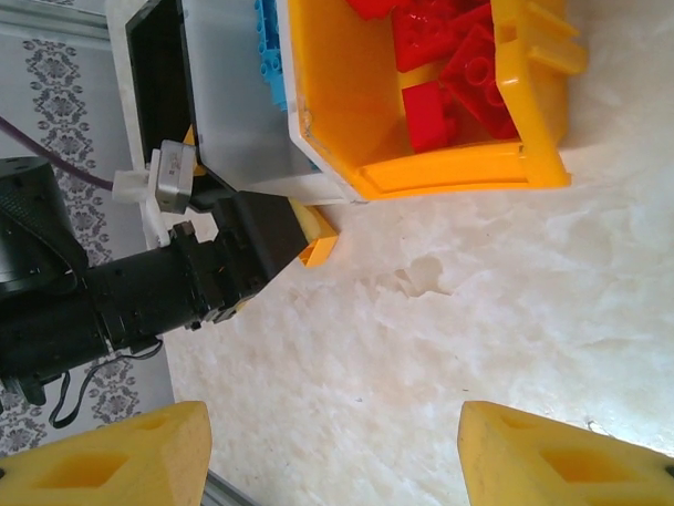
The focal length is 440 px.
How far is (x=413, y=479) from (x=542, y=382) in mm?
143

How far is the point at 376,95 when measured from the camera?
0.256m

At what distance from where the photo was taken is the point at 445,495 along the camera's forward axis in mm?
305

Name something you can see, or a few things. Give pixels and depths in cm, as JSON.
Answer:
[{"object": "white bin", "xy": [234, 88], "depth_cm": 32.2}, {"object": "orange bin", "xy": [454, 171], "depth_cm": 21.6}]

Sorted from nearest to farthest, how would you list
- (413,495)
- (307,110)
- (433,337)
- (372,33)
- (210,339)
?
(307,110) < (372,33) < (433,337) < (413,495) < (210,339)

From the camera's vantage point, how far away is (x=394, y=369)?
1.063ft

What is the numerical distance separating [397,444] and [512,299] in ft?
0.516

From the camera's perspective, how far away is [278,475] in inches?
18.79

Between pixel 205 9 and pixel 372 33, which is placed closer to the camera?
pixel 372 33

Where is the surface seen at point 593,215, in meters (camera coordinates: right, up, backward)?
(0.125, 0.018, -0.211)

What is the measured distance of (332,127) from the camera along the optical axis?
0.789 feet

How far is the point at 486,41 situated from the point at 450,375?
199 mm

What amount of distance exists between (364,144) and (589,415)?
190 millimetres

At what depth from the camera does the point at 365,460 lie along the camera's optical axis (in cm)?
36.4

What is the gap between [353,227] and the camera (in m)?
0.333

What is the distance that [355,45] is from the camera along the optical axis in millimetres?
248

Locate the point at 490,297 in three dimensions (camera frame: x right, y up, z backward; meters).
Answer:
(0.091, -0.026, -0.258)

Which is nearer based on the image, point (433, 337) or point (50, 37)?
point (433, 337)
